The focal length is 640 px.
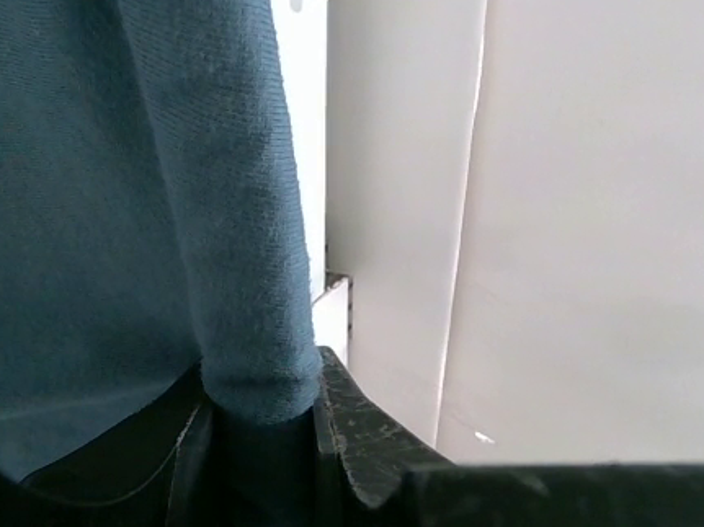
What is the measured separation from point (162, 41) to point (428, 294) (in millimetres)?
693

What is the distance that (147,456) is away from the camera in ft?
0.258

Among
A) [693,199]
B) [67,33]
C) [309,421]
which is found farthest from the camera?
[693,199]

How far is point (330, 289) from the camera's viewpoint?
76.0 centimetres

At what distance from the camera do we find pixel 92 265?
142 millimetres

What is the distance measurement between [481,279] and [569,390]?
16.2cm

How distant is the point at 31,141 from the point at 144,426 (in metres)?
0.079

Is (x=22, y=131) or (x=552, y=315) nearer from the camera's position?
(x=22, y=131)

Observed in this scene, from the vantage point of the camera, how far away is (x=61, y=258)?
14.2 cm

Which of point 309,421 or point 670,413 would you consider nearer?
point 309,421

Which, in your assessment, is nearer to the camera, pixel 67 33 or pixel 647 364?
pixel 67 33

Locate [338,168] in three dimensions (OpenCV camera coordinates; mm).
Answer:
(-17, -111, 757)

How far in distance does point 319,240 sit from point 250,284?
62.3cm

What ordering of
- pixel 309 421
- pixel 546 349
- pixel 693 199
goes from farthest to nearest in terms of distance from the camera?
1. pixel 546 349
2. pixel 693 199
3. pixel 309 421

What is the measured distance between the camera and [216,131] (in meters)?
0.093

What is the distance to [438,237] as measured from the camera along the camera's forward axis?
0.741 m

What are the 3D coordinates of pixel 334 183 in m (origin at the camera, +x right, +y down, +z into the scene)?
(-0.023, -0.095, 0.765)

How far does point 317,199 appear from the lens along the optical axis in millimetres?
699

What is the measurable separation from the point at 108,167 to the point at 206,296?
5.2 cm

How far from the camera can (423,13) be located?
0.665 metres

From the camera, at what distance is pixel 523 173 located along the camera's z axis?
684 mm

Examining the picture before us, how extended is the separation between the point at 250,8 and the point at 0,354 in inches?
4.24

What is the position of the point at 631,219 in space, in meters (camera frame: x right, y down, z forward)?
(0.276, -0.043, 0.661)
